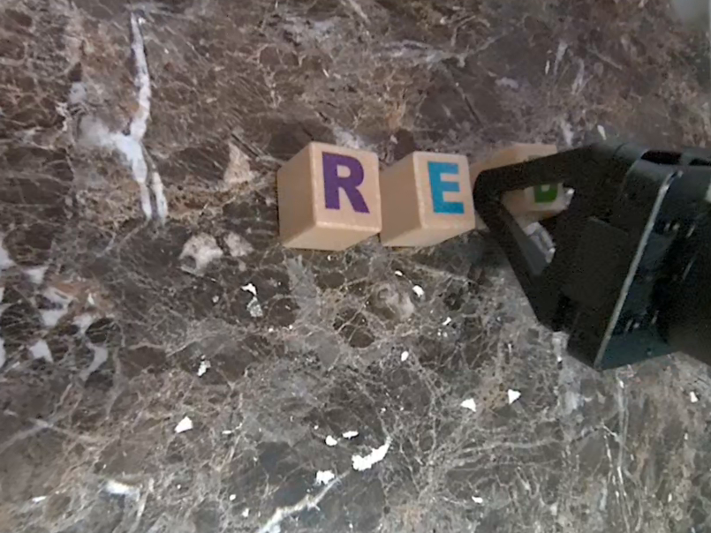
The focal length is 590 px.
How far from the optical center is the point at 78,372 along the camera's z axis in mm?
186

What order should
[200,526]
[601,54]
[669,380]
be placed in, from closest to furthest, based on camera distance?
[200,526] → [669,380] → [601,54]

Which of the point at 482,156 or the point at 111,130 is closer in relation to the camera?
the point at 111,130

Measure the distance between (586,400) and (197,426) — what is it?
0.686ft

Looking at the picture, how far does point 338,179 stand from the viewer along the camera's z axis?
0.725 ft

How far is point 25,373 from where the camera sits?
6.98 inches

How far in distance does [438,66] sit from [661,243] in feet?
0.47

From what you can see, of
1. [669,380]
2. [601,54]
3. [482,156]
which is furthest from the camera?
[601,54]

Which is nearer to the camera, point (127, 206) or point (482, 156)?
point (127, 206)

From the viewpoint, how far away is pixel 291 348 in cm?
22.9

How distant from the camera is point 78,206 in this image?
198 millimetres

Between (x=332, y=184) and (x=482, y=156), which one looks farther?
(x=482, y=156)

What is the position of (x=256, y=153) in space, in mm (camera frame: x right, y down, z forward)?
(-40, -40, 239)

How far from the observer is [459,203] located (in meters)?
0.25

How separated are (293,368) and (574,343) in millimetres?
102

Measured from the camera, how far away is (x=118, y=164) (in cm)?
20.8

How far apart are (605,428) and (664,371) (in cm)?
6.4

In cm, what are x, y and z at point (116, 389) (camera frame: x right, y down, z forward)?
(-8.1, 3.9, 19.1)

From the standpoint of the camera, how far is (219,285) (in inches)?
8.60

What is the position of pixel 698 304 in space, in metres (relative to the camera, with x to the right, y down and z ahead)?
(0.109, 0.013, 0.199)

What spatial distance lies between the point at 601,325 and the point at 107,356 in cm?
16.5

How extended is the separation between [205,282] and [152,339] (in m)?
0.03

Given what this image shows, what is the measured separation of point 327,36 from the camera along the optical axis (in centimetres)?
27.0
